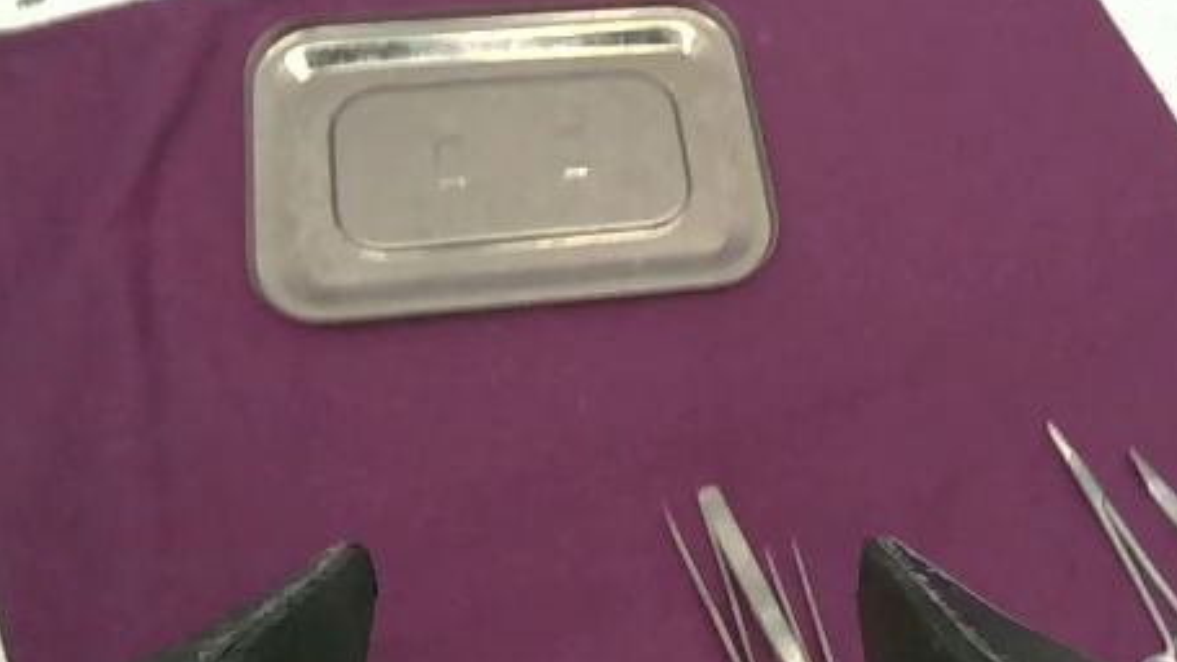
- How long is the tray at its longest point? Tell me briefly.
- 24.6 centimetres or so.
- How far is the tray from where the picture was taken? Tell me briefly.
- Somewhere near 48.7 centimetres.
- How much is the distance from the tray at pixel (446,164) to the purple cloth at pixel (1010,252)? Tell me briefly.
- roughly 28.3 centimetres
- Work out how far the purple cloth is from the camera's viewpoint. Tell me briefly.
- Depth: 50.6 centimetres.
